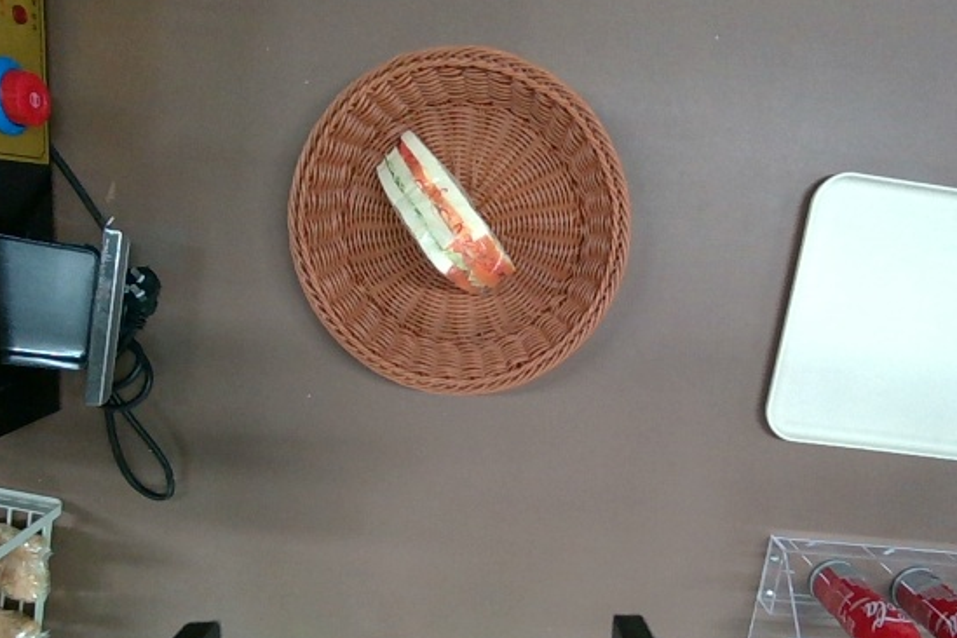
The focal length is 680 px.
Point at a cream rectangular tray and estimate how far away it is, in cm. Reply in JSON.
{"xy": [929, 321], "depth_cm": 66.1}
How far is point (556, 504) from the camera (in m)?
0.686
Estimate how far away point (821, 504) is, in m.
0.697
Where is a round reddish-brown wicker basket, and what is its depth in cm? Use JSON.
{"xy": [546, 288], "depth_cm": 62.8}
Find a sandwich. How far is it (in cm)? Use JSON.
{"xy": [445, 211], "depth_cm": 54.4}
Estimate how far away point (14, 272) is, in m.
0.544
